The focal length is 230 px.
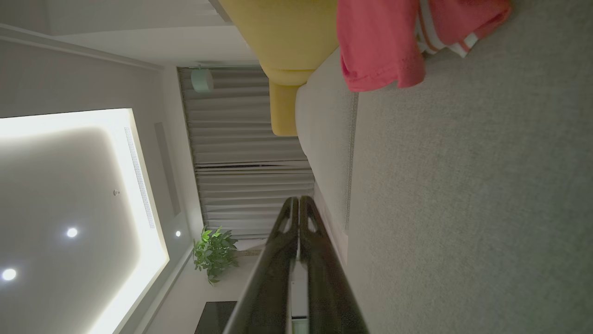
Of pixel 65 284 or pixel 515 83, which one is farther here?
pixel 65 284

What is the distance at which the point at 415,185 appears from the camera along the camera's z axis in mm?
198

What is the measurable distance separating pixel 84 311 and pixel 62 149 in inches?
63.49

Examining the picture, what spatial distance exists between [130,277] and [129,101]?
7.285 feet

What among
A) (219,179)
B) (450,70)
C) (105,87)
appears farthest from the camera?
(219,179)

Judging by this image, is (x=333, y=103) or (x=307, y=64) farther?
(x=307, y=64)

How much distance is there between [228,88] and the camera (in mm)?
3441

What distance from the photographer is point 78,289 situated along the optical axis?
2.158m

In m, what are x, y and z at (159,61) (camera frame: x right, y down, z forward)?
(-1.689, -1.527, 2.756)

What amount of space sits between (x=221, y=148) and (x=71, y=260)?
2319mm

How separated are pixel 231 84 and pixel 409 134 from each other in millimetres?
3697

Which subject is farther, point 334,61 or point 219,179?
point 219,179

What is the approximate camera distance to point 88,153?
2.298 m

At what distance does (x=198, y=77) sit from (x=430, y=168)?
10.757 feet

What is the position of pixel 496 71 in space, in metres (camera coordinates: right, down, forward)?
(0.110, -0.063, 0.121)

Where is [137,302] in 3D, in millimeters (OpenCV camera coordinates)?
(-1909, 1397, 2667)

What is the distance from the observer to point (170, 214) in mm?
3650

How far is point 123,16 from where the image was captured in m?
1.482

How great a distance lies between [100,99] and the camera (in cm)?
224.6

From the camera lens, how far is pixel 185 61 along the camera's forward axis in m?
2.836

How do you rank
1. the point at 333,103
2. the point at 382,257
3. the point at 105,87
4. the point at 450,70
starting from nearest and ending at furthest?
the point at 450,70 → the point at 382,257 → the point at 333,103 → the point at 105,87

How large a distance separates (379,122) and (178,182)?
4135 millimetres

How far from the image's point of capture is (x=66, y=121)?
1978mm
